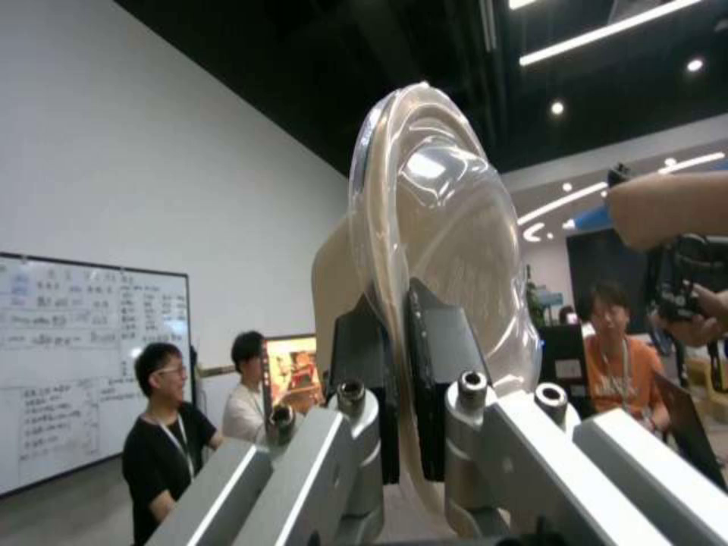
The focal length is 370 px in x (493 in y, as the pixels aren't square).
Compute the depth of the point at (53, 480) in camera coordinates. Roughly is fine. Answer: Roughly 185 cm.
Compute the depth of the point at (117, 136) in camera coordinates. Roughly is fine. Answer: Roughly 247 cm.
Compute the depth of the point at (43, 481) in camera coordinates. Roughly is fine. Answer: Roughly 181 cm.
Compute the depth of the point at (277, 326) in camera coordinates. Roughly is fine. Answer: Roughly 362 cm.
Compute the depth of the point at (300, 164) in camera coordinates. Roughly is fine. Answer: Roughly 450 cm.
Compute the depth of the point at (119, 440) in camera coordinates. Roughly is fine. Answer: Roughly 214 cm.
